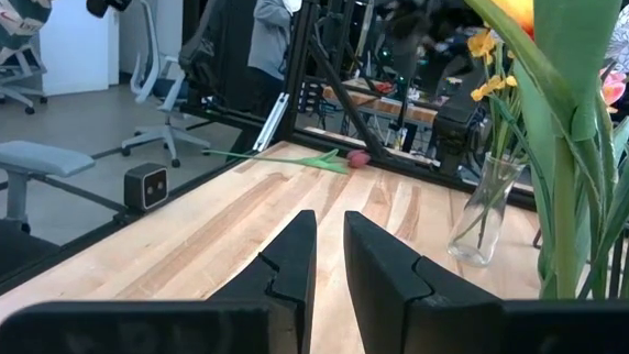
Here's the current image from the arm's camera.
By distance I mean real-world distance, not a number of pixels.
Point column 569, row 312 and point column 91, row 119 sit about 364.8 cm from each other.
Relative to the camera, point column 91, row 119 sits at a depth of 304.9 cm.
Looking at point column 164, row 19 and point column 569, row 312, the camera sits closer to point column 569, row 312.
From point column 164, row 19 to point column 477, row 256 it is 352.1 cm.
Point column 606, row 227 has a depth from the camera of 10.7 cm.
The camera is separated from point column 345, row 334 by 32.1 cm.
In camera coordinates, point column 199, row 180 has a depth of 54.4 cm.
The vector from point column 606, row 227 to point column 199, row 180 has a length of 51.0 cm.
